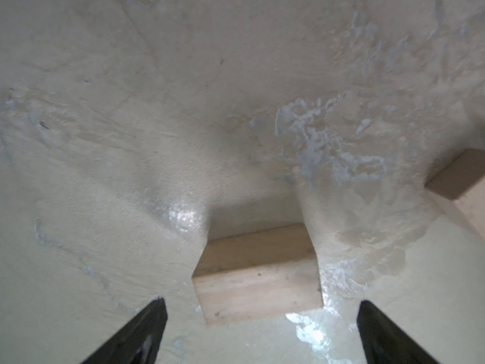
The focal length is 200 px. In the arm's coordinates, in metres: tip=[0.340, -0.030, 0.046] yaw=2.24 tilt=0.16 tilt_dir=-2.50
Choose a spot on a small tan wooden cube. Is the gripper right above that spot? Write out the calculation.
Small tan wooden cube: at (482, 190)
Going straight down, the gripper lands at: (259, 289)
Error right in the image ≈ 0.103 m
Error up in the image ≈ 0.043 m
Image right, in the arm's axes = (cos(yaw), sin(yaw)) = (cos(2.24), sin(2.24)) = (-0.620, 0.784)
Image up, in the arm's axes = (-sin(yaw), cos(yaw)) = (-0.784, -0.620)
Move = error right · image right + error up · image up = 0.103 · (-0.620, 0.784) + 0.043 · (-0.784, -0.620) = (-0.098, 0.054) m
New position = tip + move = (0.340, -0.030) + (-0.098, 0.054) = (0.242, 0.024) m
Distance to move = √((-0.098)² + 0.054²) = 0.112 m
Lined up (within 0.02 m)? 0.112 ≥ 0.02, so no
